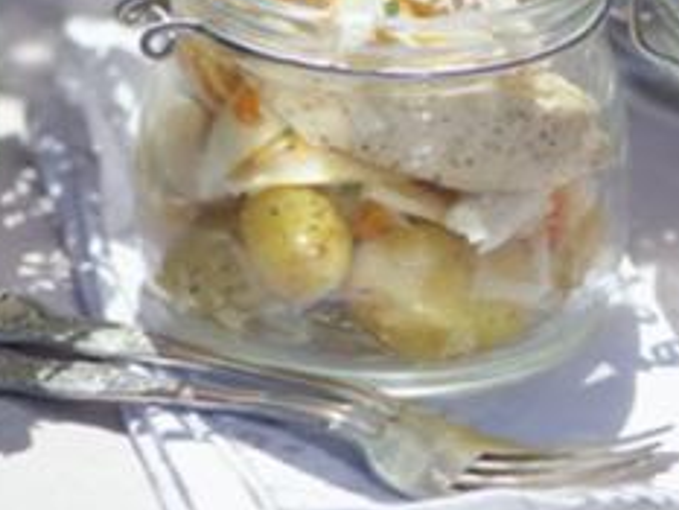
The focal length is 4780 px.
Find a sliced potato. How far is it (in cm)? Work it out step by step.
Location: (426, 295)
Edges: (356, 260), (514, 336)
Size in pixels = √((514 − 356)² + (336 − 260)²) = 175 px
Physical size ≈ 4.0 cm
Depth = focal length × physical size ÷ size in pixels = 4780 × 4.0 ÷ 175 = 109.3 cm
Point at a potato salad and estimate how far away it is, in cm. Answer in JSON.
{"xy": [374, 132], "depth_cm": 108.7}
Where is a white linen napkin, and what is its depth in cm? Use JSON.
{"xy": [330, 499], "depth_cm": 106.2}
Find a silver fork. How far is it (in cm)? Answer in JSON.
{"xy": [272, 397], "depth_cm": 109.7}
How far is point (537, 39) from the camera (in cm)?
110.0
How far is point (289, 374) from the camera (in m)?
1.101
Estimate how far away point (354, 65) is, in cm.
108.8
